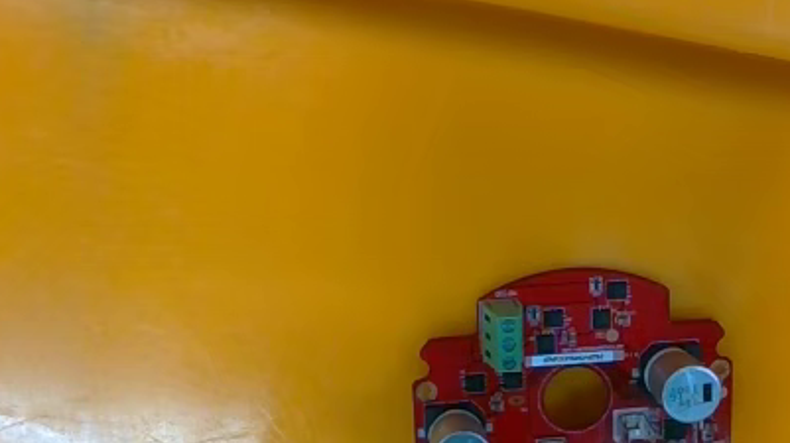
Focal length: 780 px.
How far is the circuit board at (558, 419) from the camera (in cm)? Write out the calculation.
Physical size ≈ 9.2 cm
Opposite edges: (414, 423), (729, 416)
Size in pixels = √((729 - 414)² + (423 - 416)²) = 315 px
Distance = focal length · physical size / size in pixels = 780 · 9.2 / 315 = 22.8 cm
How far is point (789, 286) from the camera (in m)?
0.22
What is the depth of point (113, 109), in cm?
19.4
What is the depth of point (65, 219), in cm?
20.1
